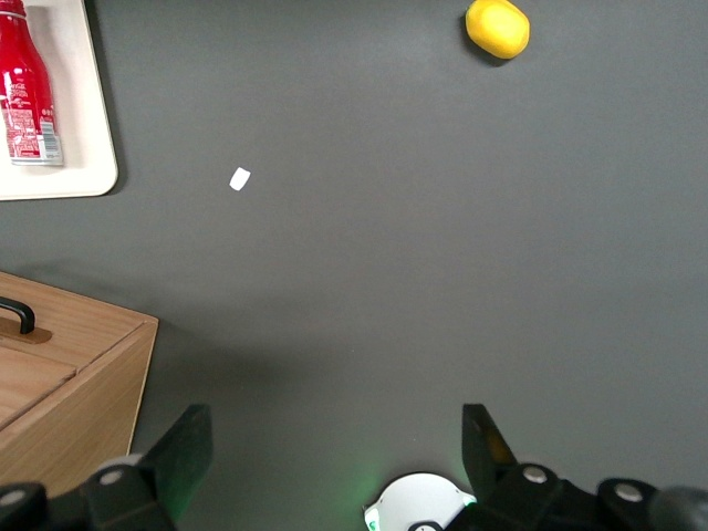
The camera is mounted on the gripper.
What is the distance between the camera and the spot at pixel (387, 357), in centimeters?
64.1 cm.
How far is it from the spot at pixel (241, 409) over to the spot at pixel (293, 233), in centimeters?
29.0 cm.
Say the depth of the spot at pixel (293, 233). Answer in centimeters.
59.0 cm.
